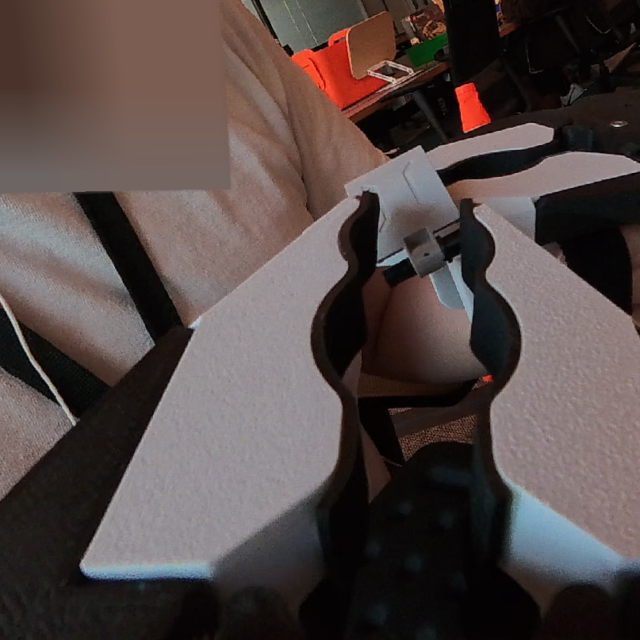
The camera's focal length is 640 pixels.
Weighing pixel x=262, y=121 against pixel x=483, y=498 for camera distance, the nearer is pixel x=483, y=498.
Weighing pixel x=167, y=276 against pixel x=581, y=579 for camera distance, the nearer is pixel x=581, y=579.
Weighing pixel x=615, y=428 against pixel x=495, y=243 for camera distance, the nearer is pixel x=615, y=428.
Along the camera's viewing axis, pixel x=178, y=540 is 7.2 centimeters out.
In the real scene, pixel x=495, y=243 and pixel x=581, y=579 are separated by 6.0 centimeters, point to point.
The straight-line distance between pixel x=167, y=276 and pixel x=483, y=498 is 23.3 centimeters.
